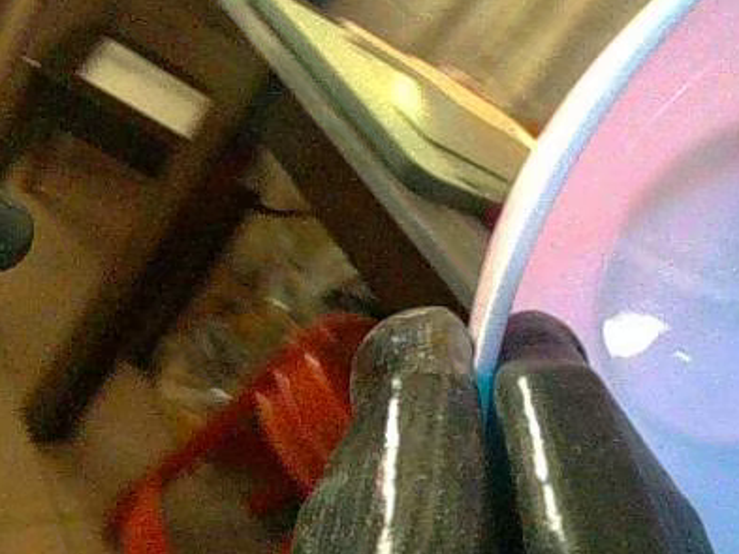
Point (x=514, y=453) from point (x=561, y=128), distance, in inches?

Roughly 1.4 in in a straight line.

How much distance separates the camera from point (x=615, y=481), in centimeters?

Its depth is about 6.3 cm.

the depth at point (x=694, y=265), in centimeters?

13.1 cm from the camera.

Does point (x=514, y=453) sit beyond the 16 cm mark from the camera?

No

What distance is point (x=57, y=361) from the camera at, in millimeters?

Roughly 1078 mm from the viewpoint.

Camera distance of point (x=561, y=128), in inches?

Around 3.2 in.

